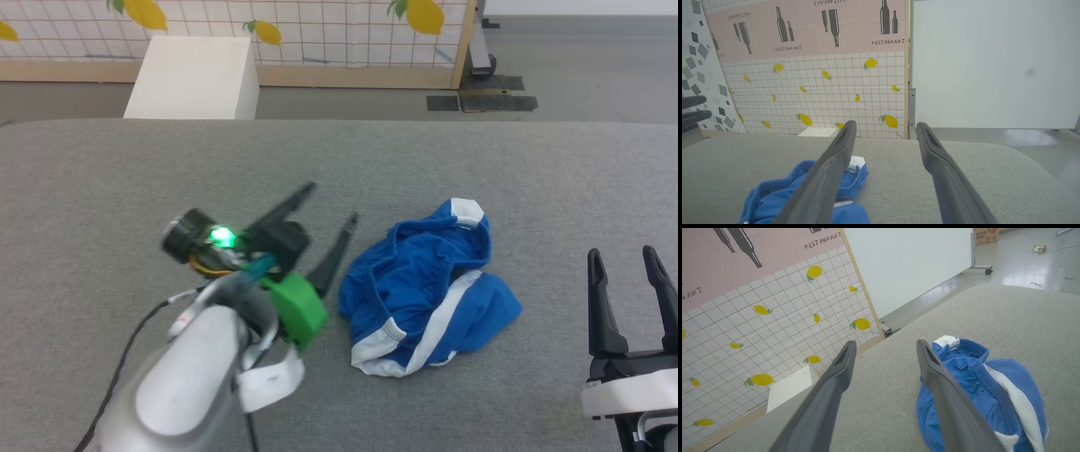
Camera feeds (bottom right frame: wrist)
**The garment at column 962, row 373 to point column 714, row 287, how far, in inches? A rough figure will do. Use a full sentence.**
The direct distance between the garment at column 962, row 373 and point column 714, row 287 works out to 34 in.

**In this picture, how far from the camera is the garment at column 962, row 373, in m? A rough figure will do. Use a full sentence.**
The camera sees the garment at column 962, row 373 at a depth of 0.22 m.

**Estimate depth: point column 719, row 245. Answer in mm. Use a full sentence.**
Point column 719, row 245 appears at a camera distance of 518 mm.

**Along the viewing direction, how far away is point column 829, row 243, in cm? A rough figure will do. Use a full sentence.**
In this image, the depth of point column 829, row 243 is roughly 70 cm.

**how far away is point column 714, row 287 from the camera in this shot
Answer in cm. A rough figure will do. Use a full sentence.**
Looking through the camera, point column 714, row 287 is about 55 cm away.

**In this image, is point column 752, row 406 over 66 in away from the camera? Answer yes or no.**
no

